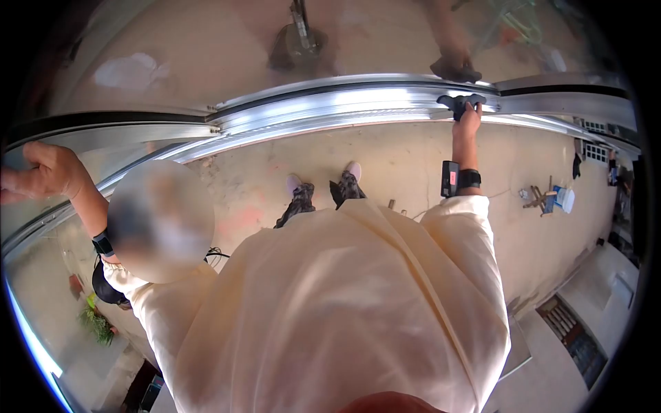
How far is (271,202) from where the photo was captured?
1422 mm

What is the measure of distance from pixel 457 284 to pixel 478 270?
5.4 cm

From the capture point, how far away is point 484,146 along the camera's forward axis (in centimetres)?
116.5

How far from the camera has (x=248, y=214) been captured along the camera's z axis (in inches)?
57.24

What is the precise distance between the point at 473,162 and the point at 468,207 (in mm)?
99

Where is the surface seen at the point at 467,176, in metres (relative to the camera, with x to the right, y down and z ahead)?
(0.281, -0.063, 0.343)

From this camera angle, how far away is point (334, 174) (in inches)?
52.36

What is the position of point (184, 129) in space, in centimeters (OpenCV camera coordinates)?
(-33.6, -19.0, 40.4)

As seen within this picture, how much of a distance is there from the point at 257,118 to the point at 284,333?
0.578 meters

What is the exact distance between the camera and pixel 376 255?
24.9 centimetres

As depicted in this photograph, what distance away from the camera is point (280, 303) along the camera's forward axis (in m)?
0.209

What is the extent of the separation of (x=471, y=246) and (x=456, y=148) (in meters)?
0.218

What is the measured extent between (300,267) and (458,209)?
0.293 meters

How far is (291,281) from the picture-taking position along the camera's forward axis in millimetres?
232

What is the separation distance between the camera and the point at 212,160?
4.190ft

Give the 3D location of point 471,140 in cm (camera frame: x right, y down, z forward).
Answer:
(30.4, -14.0, 34.3)

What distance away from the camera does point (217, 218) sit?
146.3 cm
